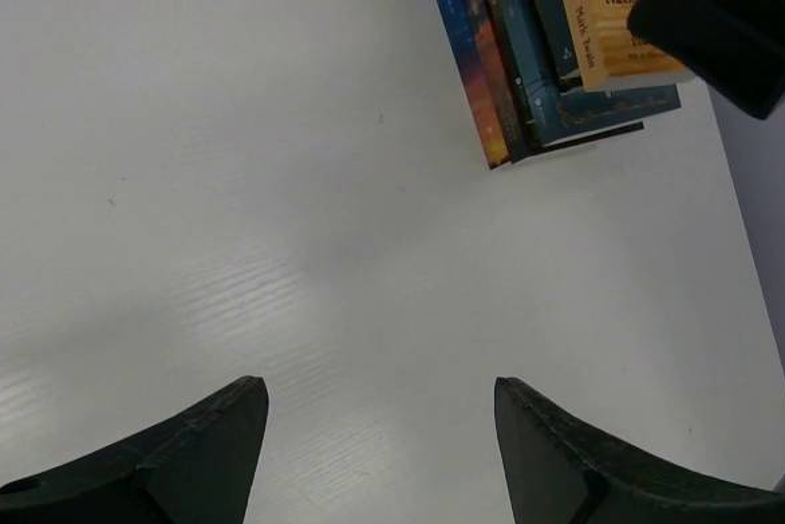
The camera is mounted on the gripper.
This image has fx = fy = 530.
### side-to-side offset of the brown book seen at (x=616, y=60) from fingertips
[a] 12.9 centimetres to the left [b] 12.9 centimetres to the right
b

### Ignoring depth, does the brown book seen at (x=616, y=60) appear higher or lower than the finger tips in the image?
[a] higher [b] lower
a

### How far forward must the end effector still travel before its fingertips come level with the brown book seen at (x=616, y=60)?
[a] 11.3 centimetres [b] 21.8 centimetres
b

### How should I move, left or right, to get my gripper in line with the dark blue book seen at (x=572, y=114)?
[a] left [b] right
b

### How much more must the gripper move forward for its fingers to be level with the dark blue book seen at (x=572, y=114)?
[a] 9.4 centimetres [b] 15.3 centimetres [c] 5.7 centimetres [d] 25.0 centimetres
d

